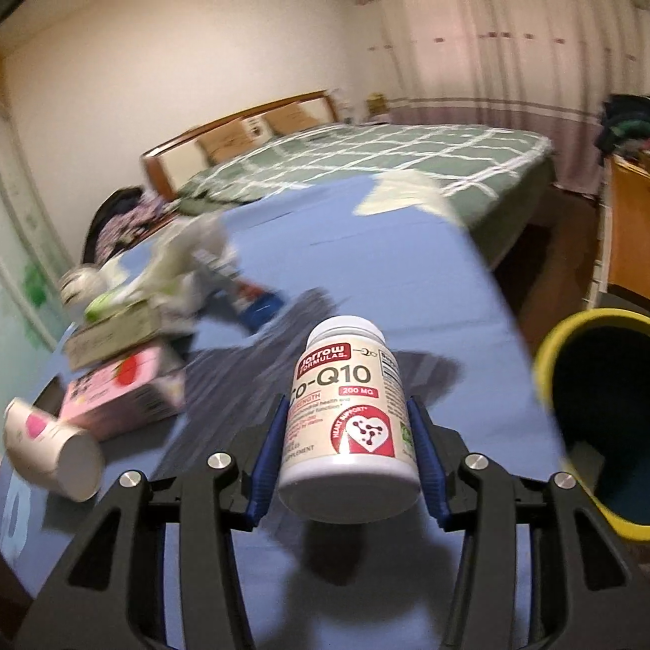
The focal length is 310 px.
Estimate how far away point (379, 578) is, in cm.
10.3
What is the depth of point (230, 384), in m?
0.207
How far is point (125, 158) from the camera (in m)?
1.589
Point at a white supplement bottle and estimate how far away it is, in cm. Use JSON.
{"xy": [348, 468], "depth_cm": 7.6}
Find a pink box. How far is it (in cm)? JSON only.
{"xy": [137, 389], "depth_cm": 16.9}
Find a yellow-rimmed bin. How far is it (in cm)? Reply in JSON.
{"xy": [600, 362], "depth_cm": 25.0}
